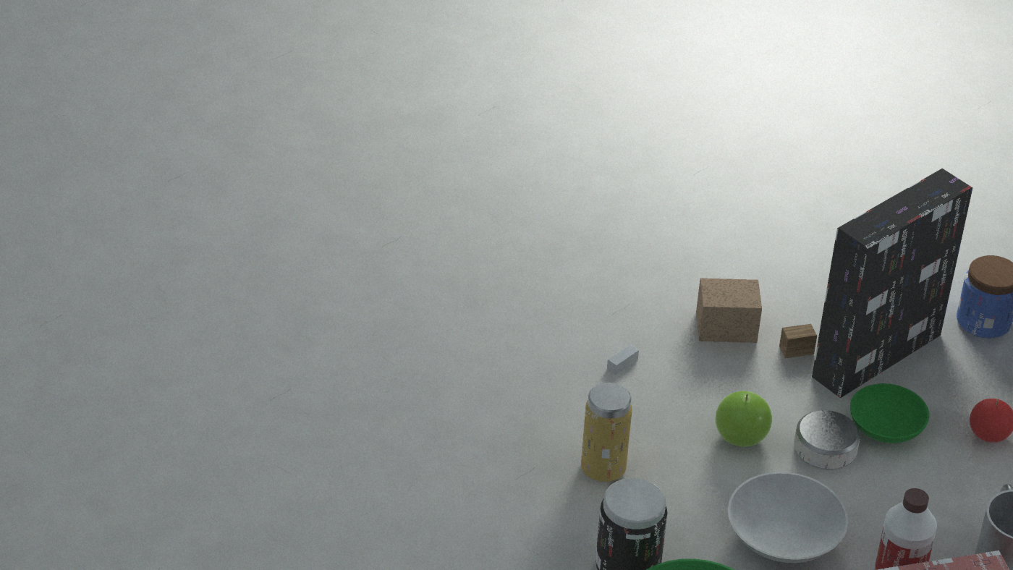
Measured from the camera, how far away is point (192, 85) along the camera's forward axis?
3598 mm

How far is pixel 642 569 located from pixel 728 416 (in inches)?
11.27

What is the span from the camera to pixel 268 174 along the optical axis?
3.431 metres

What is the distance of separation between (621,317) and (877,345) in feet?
1.206

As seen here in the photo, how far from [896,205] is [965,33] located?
0.895 m

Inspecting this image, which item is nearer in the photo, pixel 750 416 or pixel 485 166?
pixel 750 416

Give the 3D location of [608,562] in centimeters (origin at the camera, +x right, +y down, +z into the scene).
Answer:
(12.7, 34.5, 280.1)

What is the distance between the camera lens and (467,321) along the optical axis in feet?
10.472

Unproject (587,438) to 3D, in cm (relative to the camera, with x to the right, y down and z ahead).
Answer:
(10.5, 20.0, 292.3)

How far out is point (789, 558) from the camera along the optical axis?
281.7cm

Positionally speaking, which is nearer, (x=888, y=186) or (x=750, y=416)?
(x=750, y=416)

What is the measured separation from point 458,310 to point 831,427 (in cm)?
56.3

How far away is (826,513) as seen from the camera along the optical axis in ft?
9.539

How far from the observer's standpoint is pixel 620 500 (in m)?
2.768

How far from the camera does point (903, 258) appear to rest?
9.859 feet

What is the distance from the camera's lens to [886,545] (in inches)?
109.84

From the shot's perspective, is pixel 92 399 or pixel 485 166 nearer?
pixel 92 399
